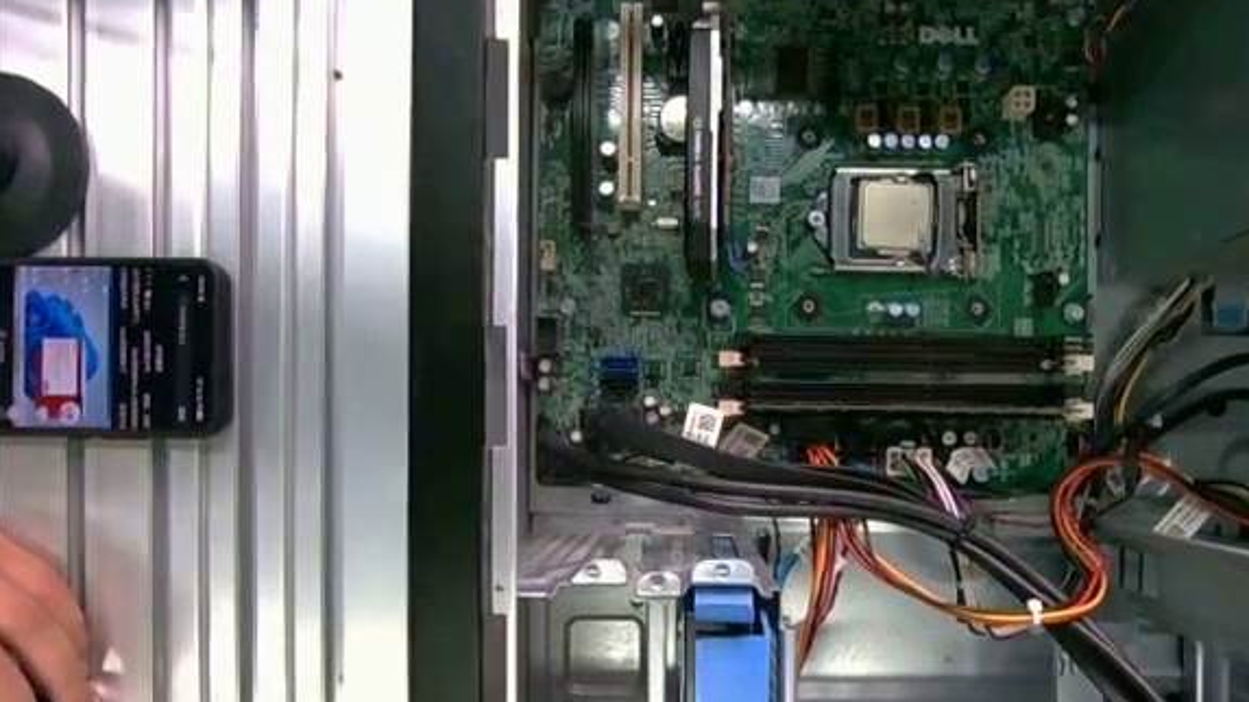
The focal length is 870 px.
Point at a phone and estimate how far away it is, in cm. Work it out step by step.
Location: (112, 343)
Endpoints: (115, 260), (115, 437)
Span in pixels = 437 - 260 = 177 px
Real span ≈ 7.9 cm
Depth = focal length * real span / span in pixels = 870 * 7.9 / 177 = 38.8 cm
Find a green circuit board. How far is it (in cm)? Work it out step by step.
Location: (910, 66)
Endpoints: (535, 182), (1086, 182)
Span in pixels = 1086 - 535 = 551 px
Real span ≈ 24.4 cm
Depth = focal length * real span / span in pixels = 870 * 24.4 / 551 = 38.5 cm
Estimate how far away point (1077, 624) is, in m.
0.30
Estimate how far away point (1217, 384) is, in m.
0.39
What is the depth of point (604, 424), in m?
0.32
